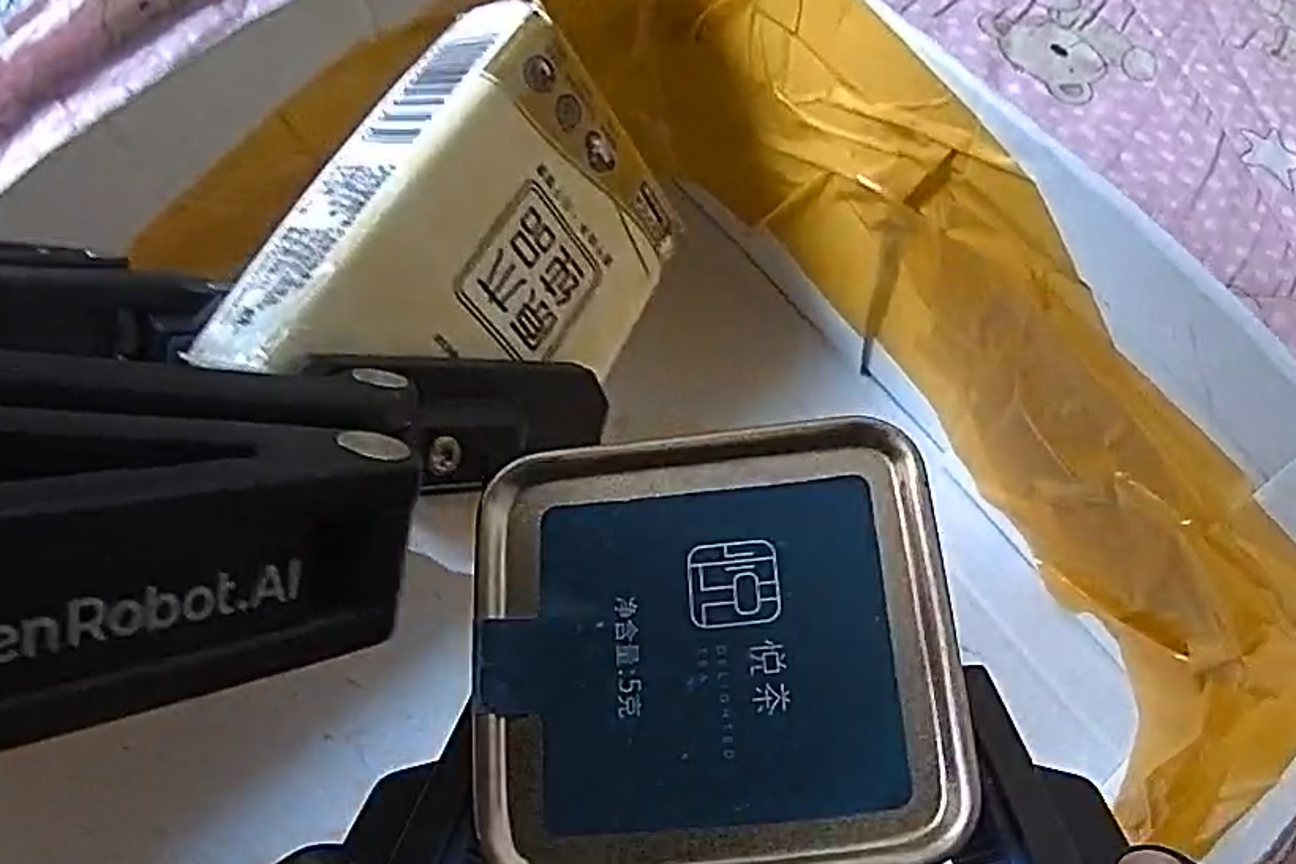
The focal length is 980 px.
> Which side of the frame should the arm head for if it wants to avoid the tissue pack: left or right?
right
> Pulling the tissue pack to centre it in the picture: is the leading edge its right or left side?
right
